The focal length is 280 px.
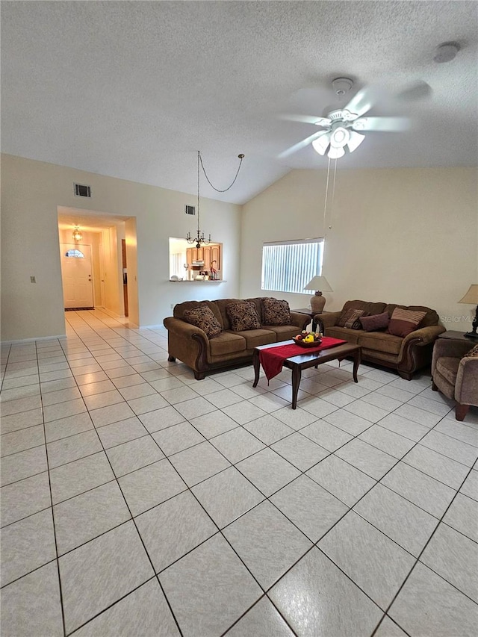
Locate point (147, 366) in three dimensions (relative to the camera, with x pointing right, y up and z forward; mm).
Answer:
(-1287, -672, 3924)

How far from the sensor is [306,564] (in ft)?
4.44

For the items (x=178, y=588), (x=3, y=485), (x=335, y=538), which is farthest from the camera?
(x=3, y=485)

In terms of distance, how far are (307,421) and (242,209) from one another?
6104 mm

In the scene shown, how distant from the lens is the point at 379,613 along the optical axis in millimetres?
1173

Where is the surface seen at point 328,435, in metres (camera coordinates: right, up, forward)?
(0.77, -1.00, 2.38)

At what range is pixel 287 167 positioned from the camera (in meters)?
5.76

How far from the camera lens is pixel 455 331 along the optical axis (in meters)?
3.71

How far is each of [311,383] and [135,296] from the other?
4347 millimetres

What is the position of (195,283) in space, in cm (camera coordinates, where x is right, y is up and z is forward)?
(-106, 85, 677)

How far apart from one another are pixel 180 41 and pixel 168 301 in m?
4.62

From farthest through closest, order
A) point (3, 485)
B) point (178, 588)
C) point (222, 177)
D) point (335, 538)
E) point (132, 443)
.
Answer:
point (222, 177) → point (132, 443) → point (3, 485) → point (335, 538) → point (178, 588)

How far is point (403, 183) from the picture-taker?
4301mm

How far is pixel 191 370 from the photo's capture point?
150 inches

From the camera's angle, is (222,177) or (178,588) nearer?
(178,588)

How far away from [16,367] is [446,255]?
6130 mm

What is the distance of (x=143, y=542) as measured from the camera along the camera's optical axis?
144 centimetres

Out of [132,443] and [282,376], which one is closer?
[132,443]

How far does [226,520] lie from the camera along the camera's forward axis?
1576mm

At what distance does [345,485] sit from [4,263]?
18.5ft

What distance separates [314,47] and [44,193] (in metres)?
4.63

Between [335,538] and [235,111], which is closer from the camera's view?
[335,538]

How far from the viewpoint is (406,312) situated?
13.5 ft
